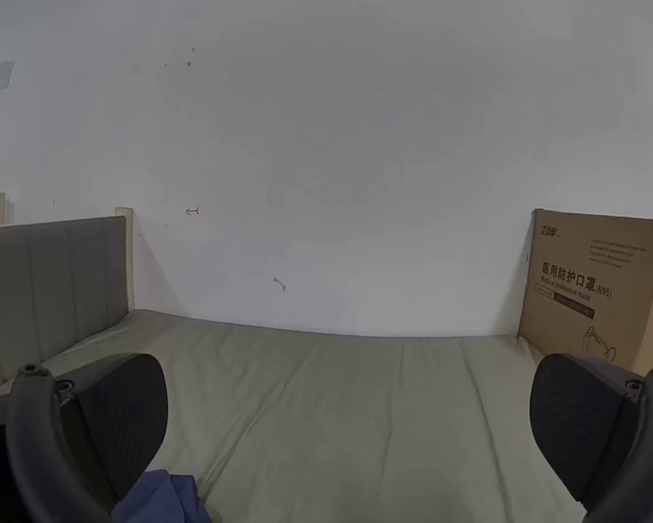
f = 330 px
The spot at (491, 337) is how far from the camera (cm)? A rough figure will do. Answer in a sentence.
The distance between the lens and the spot at (491, 337) is 112 cm.
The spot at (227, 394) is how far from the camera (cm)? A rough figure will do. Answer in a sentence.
The distance between the lens and the spot at (227, 394) is 72 cm.
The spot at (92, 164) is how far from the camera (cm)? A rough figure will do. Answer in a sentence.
The distance between the lens and the spot at (92, 164) is 106 cm.
